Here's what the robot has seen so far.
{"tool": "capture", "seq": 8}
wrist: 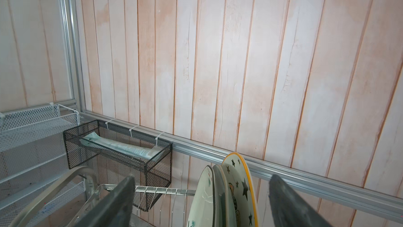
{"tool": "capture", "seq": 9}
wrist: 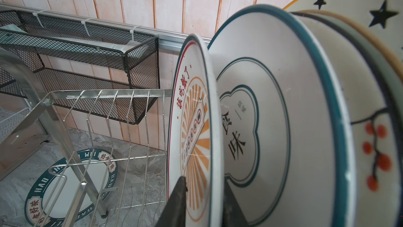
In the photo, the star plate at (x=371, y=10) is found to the right of the gripper.
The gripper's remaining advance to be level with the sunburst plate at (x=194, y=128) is 0.047 meters.
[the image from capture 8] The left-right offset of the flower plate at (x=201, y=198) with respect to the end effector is 0.005 meters to the left.
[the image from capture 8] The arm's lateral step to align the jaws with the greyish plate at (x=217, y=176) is 0.021 meters to the right.
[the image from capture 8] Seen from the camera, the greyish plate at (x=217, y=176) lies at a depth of 0.230 meters.
